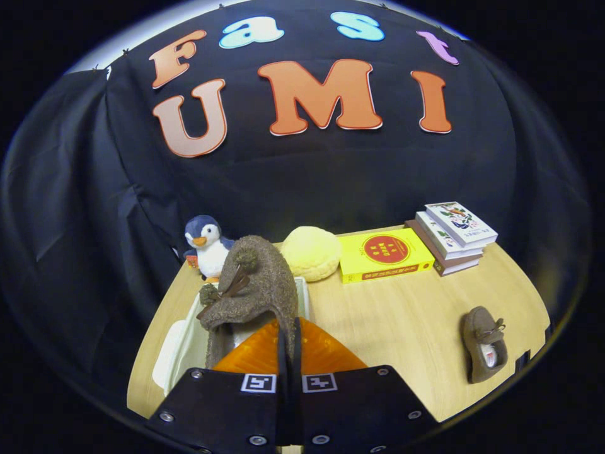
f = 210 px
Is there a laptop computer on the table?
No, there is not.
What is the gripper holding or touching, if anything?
The gripper appears to be holding a fuzzy, brownish-grey shoe.
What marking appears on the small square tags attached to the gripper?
The tags bear black-and-white square marker patterns.
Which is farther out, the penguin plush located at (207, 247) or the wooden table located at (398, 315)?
penguin plush
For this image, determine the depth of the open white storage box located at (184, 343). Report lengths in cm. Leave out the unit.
22.3
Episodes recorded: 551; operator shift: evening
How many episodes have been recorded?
551 episodes
